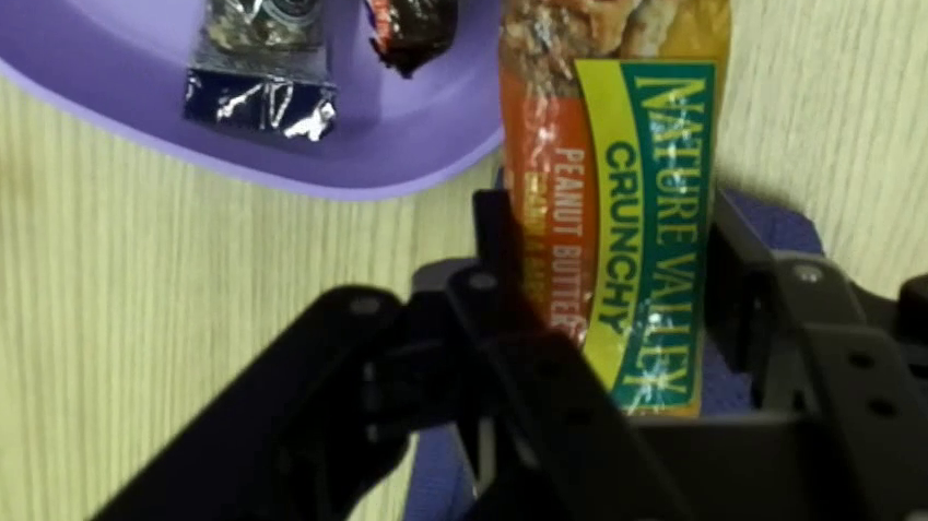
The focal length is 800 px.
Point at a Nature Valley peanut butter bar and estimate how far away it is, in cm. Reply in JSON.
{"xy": [618, 16], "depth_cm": 13.8}
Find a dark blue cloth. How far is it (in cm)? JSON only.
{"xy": [438, 492], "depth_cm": 28.3}
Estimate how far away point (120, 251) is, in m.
0.27
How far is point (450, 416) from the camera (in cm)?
12.4
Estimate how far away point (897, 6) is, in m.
0.22
